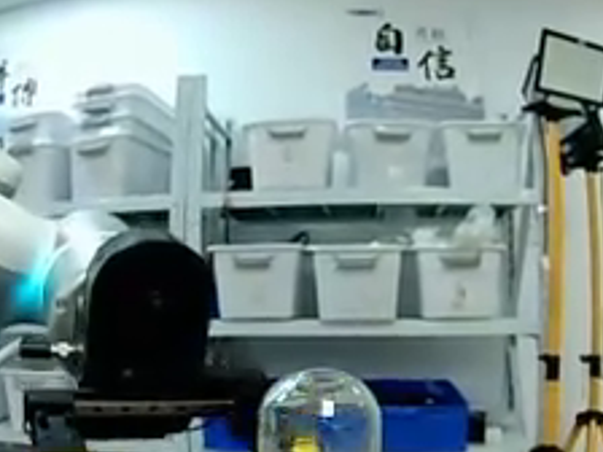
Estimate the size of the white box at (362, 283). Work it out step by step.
Real size ~ 25.3 cm
Edge pixels: (316, 283), (399, 283)
Apparent size = 399 - 316 = 83 px
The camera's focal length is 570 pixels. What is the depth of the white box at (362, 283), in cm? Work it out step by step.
Depth = focal length * real size / apparent size = 570 * 25.3 / 83 = 173.7 cm
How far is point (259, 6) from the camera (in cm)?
234.5
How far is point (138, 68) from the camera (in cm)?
237.8
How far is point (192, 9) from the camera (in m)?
2.37
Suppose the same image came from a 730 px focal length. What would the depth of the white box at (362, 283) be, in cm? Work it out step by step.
Depth = focal length * real size / apparent size = 730 * 25.3 / 83 = 222.5 cm
